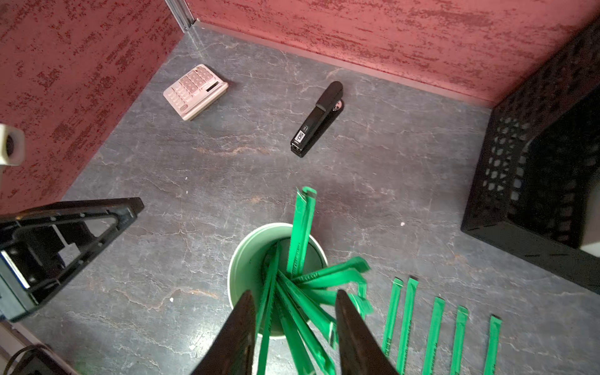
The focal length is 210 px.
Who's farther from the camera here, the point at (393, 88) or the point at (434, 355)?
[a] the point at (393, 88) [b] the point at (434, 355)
a
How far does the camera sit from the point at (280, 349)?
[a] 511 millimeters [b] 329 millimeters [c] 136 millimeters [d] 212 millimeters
b
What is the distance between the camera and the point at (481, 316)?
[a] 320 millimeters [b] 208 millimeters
a
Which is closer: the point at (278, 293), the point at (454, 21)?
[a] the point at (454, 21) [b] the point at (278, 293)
b
